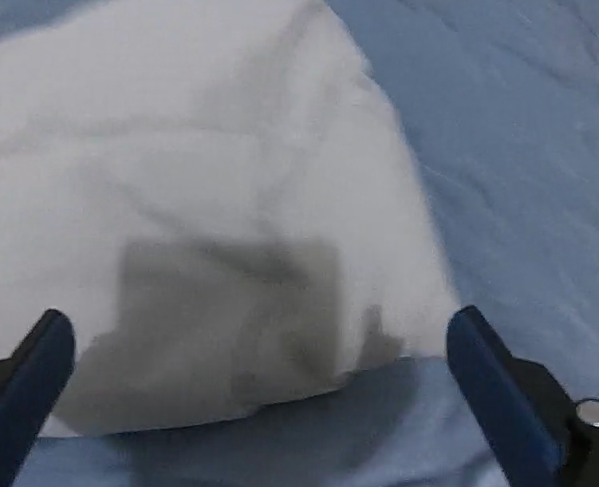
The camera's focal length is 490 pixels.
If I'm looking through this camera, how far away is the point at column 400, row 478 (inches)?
9.6 inches.
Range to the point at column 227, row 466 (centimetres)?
25.4 centimetres from the camera.
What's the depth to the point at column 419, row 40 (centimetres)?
It's roughly 50.9 centimetres from the lens.
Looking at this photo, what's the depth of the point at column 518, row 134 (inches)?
Close to 16.0 inches.
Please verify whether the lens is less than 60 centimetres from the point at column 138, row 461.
Yep
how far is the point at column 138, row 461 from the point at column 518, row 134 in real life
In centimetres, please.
I'd say 39.2 centimetres.
